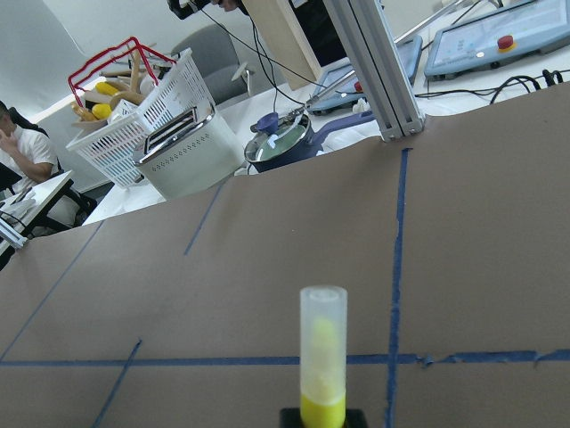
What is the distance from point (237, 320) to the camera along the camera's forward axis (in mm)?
558

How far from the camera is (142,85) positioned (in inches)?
52.98

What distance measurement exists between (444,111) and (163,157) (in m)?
0.648

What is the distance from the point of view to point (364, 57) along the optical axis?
0.577 meters

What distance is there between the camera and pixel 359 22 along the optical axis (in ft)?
1.791

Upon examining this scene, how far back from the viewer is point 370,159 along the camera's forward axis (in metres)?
0.672

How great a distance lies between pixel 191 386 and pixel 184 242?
32.4 cm

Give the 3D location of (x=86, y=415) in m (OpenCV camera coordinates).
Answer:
(-0.279, 0.283, 0.574)

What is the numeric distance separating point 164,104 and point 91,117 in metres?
0.257

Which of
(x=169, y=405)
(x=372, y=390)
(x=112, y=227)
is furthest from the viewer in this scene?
(x=112, y=227)

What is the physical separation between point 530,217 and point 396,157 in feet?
0.761

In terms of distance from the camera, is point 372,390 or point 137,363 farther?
point 137,363

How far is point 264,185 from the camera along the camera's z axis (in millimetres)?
786

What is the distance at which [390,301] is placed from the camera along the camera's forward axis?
456 mm

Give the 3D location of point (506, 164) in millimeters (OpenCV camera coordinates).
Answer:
(275, -60, 515)

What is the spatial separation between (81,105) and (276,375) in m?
1.295

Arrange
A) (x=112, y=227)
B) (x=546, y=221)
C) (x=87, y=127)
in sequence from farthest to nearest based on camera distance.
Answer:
(x=87, y=127)
(x=112, y=227)
(x=546, y=221)

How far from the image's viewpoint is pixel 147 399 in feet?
1.762

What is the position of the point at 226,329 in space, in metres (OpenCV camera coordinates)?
(-0.080, 0.158, 0.557)

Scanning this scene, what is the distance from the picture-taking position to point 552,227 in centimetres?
42.2

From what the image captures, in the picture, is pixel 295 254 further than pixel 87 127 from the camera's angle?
No

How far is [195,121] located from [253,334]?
0.648 meters

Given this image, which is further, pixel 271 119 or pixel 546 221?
pixel 271 119
